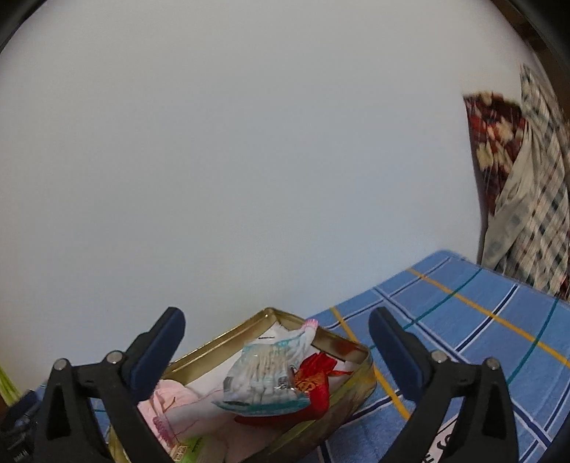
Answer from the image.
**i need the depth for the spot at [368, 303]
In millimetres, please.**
330 mm

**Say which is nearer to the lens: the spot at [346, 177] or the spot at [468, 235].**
the spot at [346, 177]

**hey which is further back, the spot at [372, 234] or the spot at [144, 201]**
the spot at [372, 234]

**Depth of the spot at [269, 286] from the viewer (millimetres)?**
355 mm

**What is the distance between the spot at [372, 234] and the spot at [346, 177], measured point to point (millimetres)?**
107 mm

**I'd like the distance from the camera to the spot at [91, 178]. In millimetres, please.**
283 mm

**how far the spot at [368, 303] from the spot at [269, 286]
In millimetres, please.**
164 mm

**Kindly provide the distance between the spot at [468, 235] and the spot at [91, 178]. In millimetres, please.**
797 mm

